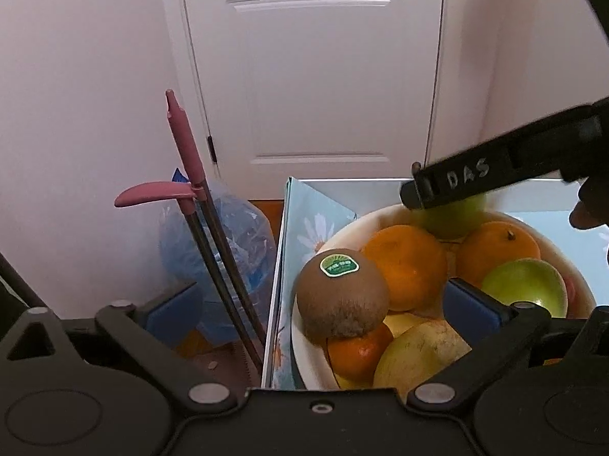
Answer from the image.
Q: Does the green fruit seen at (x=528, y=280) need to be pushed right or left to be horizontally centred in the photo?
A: left
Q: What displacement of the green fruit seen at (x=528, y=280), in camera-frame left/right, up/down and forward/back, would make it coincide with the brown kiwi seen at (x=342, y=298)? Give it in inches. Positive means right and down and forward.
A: -3.9, 0.3, 0.3
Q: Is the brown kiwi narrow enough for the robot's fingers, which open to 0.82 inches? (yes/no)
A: no
